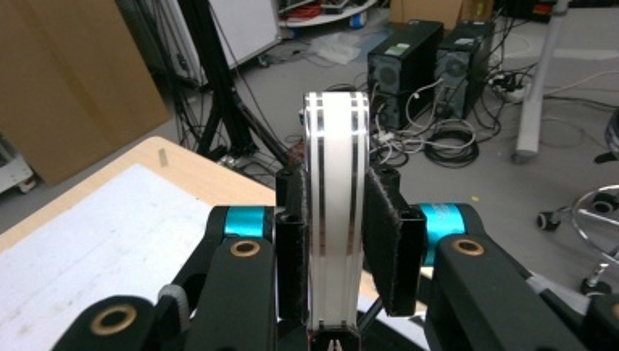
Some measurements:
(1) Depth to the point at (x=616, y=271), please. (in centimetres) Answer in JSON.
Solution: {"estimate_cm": 99.1}
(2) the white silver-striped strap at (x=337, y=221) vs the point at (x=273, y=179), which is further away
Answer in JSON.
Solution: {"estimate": "point at (x=273, y=179)"}
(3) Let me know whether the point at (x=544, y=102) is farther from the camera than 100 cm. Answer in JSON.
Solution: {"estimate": true}
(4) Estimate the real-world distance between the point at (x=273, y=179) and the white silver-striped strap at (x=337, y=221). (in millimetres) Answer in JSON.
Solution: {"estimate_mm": 1380}
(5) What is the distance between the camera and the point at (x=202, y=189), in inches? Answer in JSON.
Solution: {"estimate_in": 22.7}
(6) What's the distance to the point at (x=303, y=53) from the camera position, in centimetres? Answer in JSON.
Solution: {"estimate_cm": 239.9}
